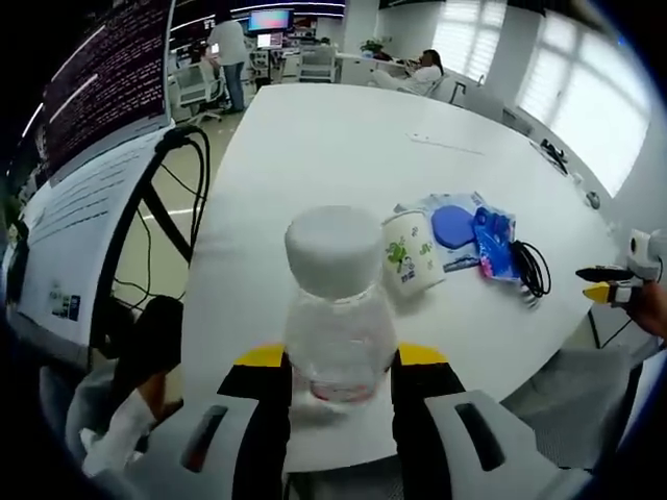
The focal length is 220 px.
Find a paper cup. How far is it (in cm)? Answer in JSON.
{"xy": [413, 268], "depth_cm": 21.2}
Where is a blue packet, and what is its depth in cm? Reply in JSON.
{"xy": [492, 224], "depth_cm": 31.0}
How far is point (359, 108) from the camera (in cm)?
60.7
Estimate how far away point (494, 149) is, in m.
0.624
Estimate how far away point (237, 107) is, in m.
2.278
